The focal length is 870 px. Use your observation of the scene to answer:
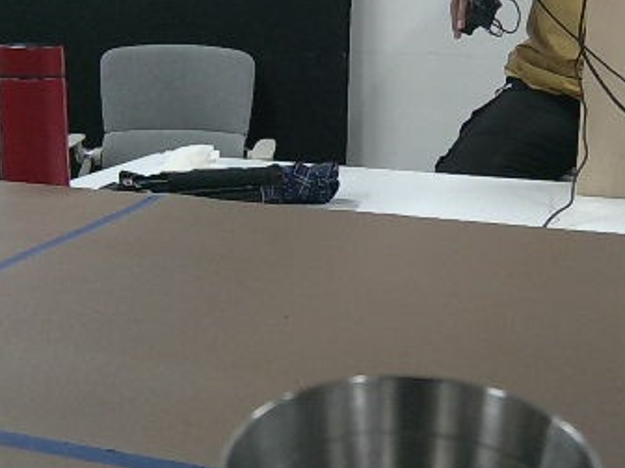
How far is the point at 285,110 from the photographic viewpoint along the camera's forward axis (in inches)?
99.79

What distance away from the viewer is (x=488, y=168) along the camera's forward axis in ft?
4.895

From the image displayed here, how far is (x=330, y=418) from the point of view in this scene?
21.3cm

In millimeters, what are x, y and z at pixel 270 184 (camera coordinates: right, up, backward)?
(-53, 63, -1096)

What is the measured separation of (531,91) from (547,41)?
10.2 cm

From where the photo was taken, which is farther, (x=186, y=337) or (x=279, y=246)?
(x=279, y=246)

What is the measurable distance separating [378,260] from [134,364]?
0.697 ft

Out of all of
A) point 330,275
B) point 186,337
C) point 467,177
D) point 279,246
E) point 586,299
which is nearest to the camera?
point 186,337

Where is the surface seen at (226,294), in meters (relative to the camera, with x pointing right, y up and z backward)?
(-0.051, -0.036, -0.521)

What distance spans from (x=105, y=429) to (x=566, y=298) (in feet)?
0.928

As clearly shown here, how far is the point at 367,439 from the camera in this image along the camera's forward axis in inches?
8.45

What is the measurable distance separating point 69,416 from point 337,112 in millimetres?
2183

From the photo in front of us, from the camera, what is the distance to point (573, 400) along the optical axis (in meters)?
0.386

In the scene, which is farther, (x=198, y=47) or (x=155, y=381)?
(x=198, y=47)

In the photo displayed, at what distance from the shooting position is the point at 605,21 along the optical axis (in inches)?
46.04

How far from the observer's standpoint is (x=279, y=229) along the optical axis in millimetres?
665

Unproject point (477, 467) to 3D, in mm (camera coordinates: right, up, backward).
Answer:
(39, -56, -209)

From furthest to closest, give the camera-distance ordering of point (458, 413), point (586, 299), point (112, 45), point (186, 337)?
1. point (112, 45)
2. point (586, 299)
3. point (186, 337)
4. point (458, 413)

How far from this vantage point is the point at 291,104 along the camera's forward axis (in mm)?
2527

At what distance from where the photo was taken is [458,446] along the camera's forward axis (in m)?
0.211

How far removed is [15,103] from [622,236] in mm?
561

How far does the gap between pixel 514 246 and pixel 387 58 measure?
198.4 centimetres

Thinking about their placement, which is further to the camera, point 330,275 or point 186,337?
point 330,275
